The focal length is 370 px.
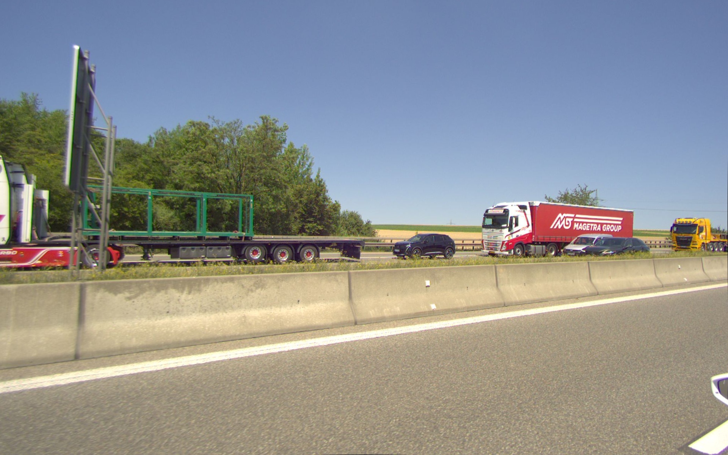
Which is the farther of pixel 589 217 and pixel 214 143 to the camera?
pixel 214 143

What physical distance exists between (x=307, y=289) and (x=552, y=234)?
2740 cm

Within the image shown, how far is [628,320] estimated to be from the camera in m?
6.49

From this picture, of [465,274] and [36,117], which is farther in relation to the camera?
[36,117]

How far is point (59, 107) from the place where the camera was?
17.0ft

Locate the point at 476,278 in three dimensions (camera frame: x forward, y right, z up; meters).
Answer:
(7.63, 2.24, -0.95)

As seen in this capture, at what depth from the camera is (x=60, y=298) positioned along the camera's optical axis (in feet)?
13.9

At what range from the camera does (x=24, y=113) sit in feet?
115

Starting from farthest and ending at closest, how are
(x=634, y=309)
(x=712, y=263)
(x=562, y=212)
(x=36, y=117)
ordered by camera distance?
(x=36, y=117) → (x=562, y=212) → (x=712, y=263) → (x=634, y=309)

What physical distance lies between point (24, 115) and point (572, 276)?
150 ft

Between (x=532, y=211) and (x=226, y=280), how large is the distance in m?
26.4

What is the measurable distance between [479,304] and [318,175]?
3351 cm

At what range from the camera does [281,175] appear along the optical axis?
3409 cm

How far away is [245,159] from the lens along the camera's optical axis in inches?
1293

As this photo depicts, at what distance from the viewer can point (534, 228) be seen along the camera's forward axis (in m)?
27.4

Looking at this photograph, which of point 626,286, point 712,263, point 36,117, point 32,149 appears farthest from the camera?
point 36,117

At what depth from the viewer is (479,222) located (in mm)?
28204

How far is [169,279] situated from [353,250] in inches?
606

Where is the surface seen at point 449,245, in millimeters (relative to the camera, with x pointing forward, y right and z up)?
(23949, 5314, -951)

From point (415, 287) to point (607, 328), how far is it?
3.11 metres

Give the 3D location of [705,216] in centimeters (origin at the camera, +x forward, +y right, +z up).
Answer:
(4319, 3918, 156)

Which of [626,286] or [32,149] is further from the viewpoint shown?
[32,149]

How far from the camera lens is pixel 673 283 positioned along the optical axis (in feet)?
37.2
